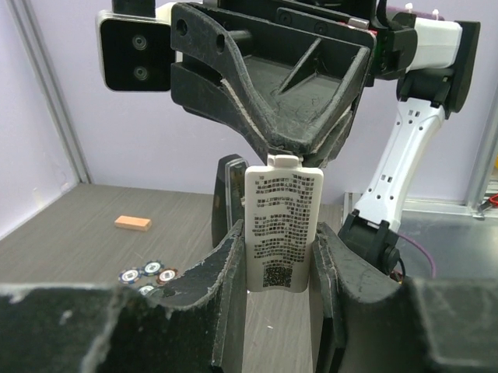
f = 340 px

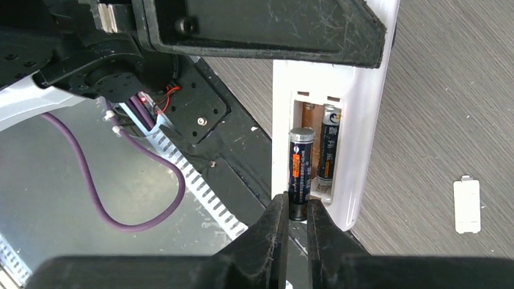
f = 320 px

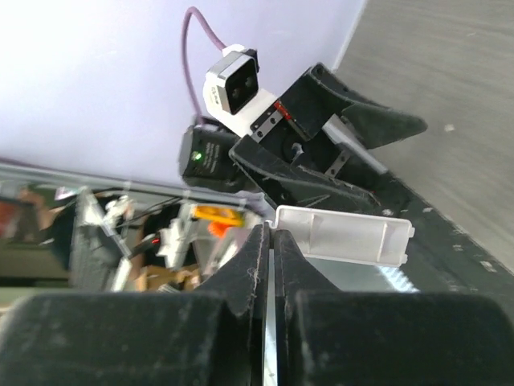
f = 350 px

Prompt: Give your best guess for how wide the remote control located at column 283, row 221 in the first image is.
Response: 2.3 centimeters

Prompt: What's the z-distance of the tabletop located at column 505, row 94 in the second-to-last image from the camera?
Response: 29.9 centimeters

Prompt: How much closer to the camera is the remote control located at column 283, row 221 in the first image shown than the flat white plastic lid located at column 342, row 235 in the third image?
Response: 3.4 centimeters

